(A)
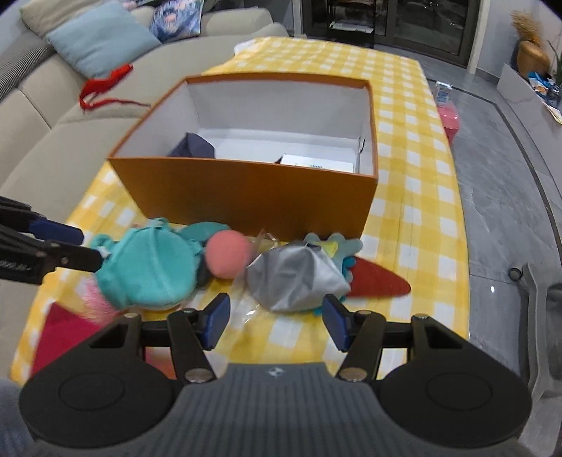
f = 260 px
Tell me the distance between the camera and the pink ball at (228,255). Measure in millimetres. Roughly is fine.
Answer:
Depth: 256 mm.
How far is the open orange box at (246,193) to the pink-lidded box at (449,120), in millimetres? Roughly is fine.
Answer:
That's roughly 1059 mm.
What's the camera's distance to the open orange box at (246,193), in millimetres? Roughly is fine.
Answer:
The camera is 251 mm from the open orange box at (246,193).
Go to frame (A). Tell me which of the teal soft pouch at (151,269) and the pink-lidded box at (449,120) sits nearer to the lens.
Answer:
The teal soft pouch is the nearer one.
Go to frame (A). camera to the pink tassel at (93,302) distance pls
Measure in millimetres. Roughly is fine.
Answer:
About 279 mm.
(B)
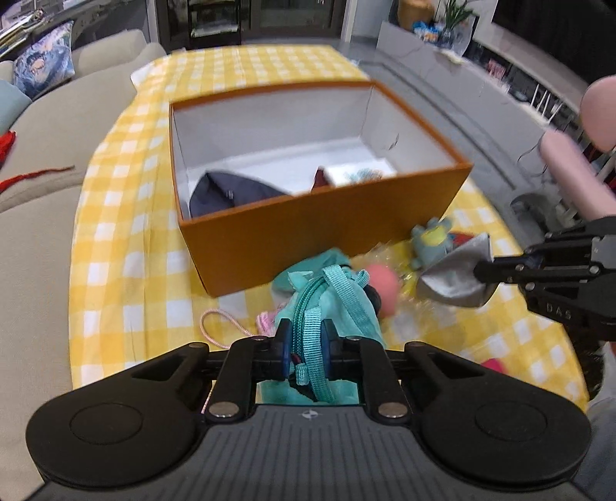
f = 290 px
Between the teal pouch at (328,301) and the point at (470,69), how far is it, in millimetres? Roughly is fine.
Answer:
Looks like 1947 mm.
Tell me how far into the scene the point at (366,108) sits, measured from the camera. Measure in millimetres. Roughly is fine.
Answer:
That's 401 mm.
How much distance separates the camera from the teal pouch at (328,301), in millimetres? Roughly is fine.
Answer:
I'd say 163 mm.
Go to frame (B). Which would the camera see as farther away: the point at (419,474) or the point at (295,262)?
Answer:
That's the point at (295,262).
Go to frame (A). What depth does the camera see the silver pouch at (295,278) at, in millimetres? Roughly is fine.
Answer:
Depth: 244 mm.
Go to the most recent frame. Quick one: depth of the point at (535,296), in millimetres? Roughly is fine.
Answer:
Depth: 138 mm.
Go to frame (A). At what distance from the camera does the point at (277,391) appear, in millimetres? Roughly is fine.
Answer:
Approximately 50 mm.
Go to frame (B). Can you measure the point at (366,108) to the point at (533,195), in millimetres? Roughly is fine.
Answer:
My estimate is 1073 mm.
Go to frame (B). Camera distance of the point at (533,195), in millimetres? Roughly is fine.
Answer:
The depth is 973 mm.
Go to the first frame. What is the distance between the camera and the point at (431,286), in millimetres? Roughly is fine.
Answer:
Looks like 262 mm.
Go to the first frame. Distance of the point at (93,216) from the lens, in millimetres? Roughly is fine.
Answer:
Looks like 358 mm.
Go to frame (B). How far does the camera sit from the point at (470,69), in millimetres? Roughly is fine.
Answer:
Estimated at 1315 mm.
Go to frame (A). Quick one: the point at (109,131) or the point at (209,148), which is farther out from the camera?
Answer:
The point at (109,131) is further.
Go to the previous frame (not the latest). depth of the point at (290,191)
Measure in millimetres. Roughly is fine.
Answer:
Close to 235 mm.
